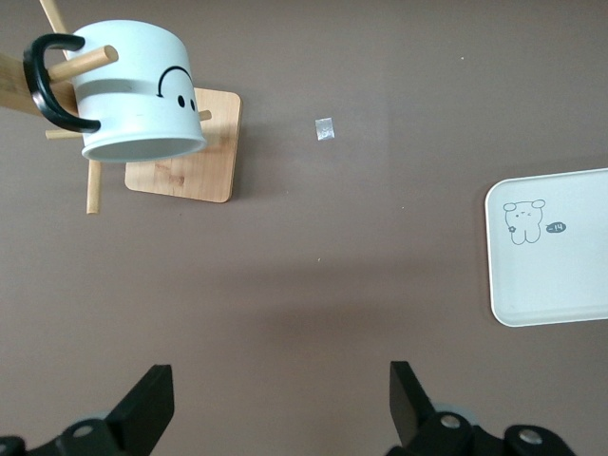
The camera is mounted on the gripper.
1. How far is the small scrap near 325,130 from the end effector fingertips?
~42.9 cm
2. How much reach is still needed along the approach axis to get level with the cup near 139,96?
~11.0 cm
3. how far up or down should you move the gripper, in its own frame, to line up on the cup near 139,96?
15.0 cm up
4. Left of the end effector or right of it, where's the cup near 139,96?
Left
